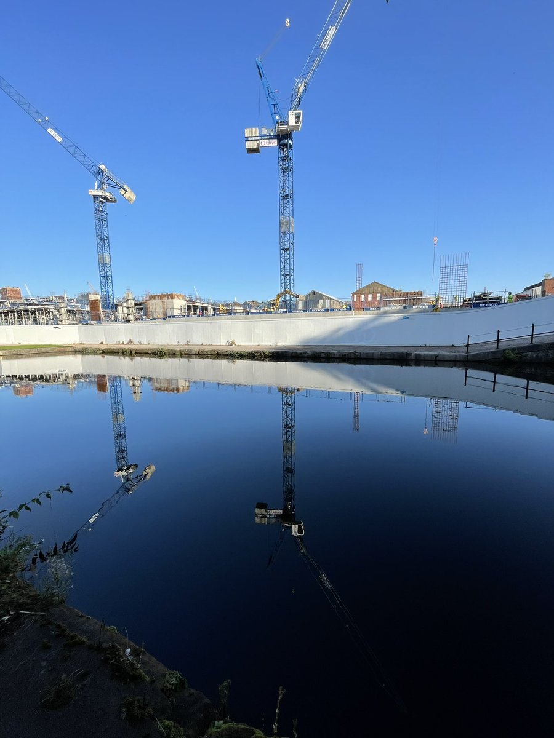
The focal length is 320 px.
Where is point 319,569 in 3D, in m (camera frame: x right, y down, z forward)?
(0.35, 1.65, 2.62)

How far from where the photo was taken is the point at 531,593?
2.33m

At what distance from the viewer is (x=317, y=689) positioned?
1.75m

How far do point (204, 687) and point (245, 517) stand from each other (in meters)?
1.69

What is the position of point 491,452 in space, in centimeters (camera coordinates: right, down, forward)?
(335, 131, 496)

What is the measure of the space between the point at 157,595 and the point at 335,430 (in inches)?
170

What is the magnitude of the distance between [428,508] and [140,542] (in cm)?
300

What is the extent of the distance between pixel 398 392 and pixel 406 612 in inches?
300

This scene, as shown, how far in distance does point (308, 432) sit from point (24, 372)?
1575 cm

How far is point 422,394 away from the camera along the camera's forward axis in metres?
8.80

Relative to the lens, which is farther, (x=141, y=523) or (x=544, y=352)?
(x=544, y=352)

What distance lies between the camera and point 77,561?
9.21ft

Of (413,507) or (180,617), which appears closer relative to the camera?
(180,617)

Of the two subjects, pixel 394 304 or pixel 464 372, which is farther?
pixel 394 304

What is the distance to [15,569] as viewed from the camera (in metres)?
2.44

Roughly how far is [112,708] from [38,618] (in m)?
0.85

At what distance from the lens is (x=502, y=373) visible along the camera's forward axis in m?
11.9

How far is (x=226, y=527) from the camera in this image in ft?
10.6

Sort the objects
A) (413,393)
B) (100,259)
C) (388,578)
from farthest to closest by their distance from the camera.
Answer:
(100,259), (413,393), (388,578)

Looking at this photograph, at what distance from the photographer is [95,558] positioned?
2.85 meters

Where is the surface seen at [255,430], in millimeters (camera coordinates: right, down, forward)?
(-427, 1231, 6387)

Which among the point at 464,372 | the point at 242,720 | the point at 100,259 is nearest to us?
the point at 242,720

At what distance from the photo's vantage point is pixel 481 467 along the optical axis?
4496mm
